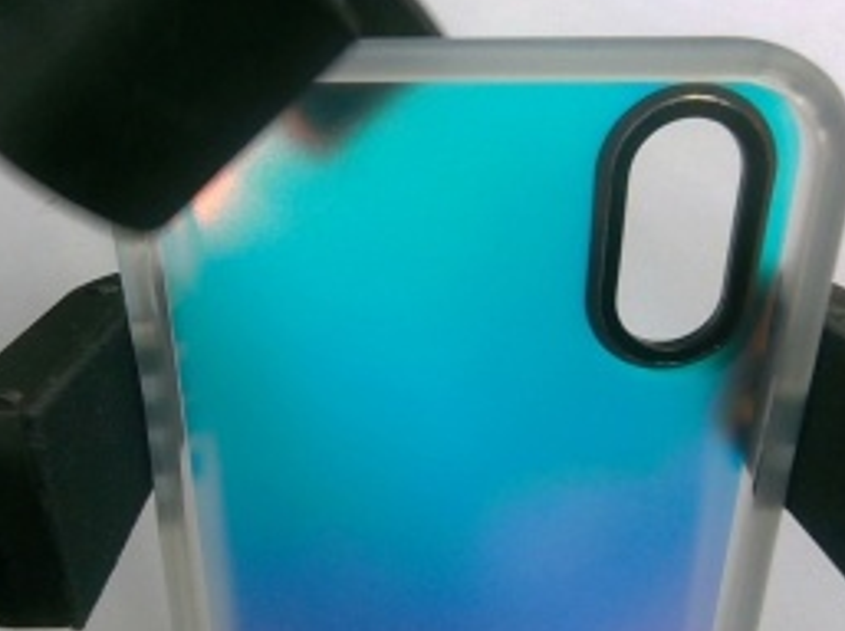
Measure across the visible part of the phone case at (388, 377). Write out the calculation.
Real size ~ 7.1 cm
Edges: (146, 377), (807, 377)
Size in pixels = 807 - 146 = 661 px
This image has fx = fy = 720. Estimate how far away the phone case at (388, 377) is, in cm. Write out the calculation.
Depth = focal length * real size / size in pixels = 720 * 7.1 / 661 = 7.7 cm
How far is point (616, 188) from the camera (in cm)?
7.2
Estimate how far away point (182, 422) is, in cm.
7.9
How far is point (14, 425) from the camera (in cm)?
6.1
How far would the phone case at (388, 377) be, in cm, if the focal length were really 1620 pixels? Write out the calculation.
Depth = focal length * real size / size in pixels = 1620 * 7.1 / 661 = 17.4 cm
